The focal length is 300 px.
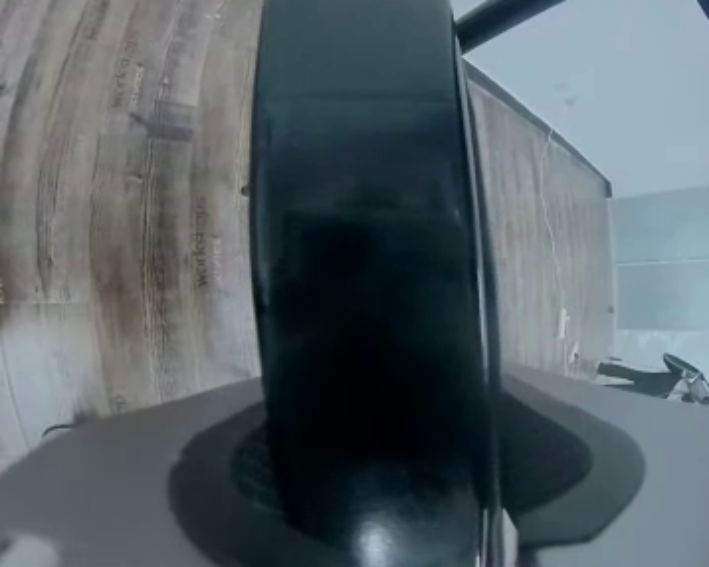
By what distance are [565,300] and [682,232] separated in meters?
2.878

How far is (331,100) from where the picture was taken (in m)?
0.062

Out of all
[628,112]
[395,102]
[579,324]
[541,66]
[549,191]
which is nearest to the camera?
[395,102]

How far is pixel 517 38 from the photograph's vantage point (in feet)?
2.727

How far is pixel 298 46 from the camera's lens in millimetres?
61

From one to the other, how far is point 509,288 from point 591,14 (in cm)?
133.6

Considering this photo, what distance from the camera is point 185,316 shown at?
613 millimetres

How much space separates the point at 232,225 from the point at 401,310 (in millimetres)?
660

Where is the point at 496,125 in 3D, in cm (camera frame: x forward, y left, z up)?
(135.0, -75.7, 84.1)

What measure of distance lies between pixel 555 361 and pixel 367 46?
2.538 meters

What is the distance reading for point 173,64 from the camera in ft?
1.687

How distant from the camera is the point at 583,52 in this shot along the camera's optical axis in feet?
2.687

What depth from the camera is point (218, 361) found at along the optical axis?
26.06 inches

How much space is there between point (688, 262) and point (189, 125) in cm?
526.6

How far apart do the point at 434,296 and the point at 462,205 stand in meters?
0.022

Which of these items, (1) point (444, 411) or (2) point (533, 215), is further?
(2) point (533, 215)

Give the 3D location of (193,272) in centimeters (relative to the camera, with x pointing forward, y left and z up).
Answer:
(61.4, 33.7, 1.3)

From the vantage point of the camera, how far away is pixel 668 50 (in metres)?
0.613

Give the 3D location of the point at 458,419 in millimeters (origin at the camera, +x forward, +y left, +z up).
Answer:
(74, -25, -36)

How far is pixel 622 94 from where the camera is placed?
1069mm

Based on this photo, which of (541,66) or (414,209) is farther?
(541,66)

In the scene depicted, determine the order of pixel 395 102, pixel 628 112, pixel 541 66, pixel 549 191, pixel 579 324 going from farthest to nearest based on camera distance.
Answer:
pixel 579 324 > pixel 549 191 > pixel 628 112 > pixel 541 66 > pixel 395 102

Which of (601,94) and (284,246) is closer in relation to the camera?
(284,246)
